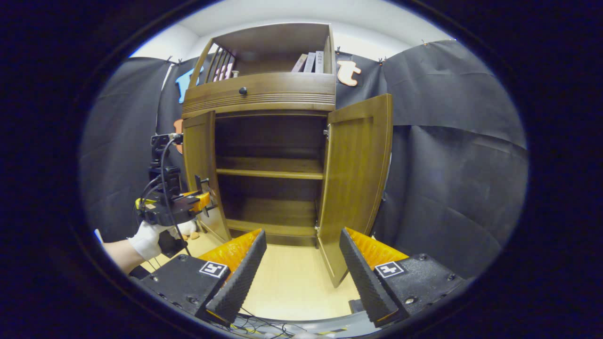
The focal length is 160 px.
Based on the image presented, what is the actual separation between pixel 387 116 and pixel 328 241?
0.441 metres

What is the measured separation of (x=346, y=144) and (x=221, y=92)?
447 millimetres

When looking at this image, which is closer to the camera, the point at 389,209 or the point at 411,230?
the point at 411,230

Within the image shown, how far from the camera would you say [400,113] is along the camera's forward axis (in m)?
0.792

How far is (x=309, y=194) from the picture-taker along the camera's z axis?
35.43 inches

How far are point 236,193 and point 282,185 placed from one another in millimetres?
308

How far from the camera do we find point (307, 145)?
79.7 cm

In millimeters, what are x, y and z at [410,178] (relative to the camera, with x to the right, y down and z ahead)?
(667, 35, 765)

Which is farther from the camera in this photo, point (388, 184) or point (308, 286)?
point (388, 184)

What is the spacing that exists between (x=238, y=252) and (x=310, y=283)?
49.3cm

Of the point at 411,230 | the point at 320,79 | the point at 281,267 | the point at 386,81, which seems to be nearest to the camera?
the point at 320,79

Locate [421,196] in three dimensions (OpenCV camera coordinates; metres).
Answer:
(0.672, 0.150, 0.650)

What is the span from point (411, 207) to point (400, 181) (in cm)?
23.9

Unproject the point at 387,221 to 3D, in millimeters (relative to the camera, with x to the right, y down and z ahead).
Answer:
(663, 427, 998)

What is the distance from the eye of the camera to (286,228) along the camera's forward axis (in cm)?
61.7

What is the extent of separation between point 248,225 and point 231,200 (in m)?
0.285

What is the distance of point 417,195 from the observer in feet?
2.252

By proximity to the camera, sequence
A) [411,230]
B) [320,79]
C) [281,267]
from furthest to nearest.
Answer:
1. [411,230]
2. [281,267]
3. [320,79]

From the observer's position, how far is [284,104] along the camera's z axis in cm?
40.9

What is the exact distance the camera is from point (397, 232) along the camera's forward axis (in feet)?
2.679

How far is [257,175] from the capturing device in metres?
0.473

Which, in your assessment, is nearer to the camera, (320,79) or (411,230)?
(320,79)

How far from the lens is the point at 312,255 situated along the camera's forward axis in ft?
1.835
